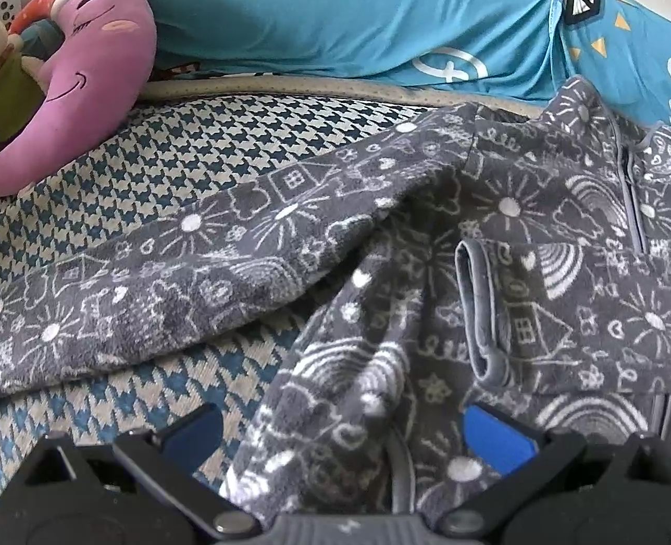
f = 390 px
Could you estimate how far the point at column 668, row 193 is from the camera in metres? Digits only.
0.251

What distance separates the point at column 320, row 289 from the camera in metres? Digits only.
0.217

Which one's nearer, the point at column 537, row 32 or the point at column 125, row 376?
point at column 125, row 376

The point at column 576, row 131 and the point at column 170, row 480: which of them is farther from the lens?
point at column 576, row 131

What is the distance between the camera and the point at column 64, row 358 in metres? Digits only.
0.186

